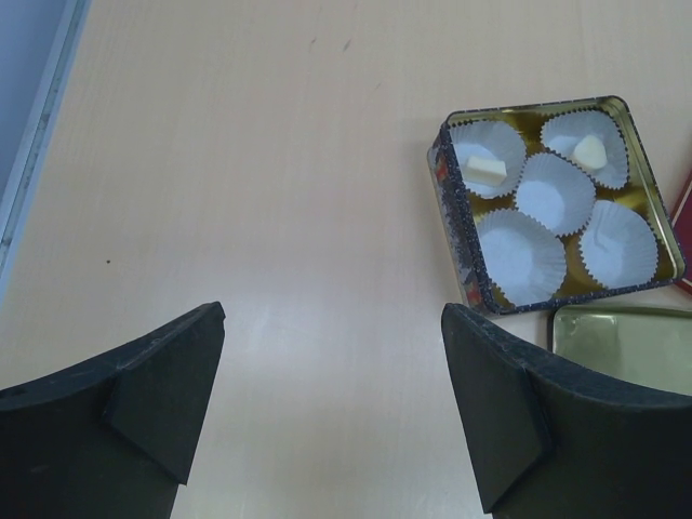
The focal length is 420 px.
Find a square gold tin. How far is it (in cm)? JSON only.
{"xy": [462, 210], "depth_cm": 33.7}
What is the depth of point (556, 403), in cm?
7.1
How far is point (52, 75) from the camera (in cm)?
40.1
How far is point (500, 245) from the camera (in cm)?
36.4
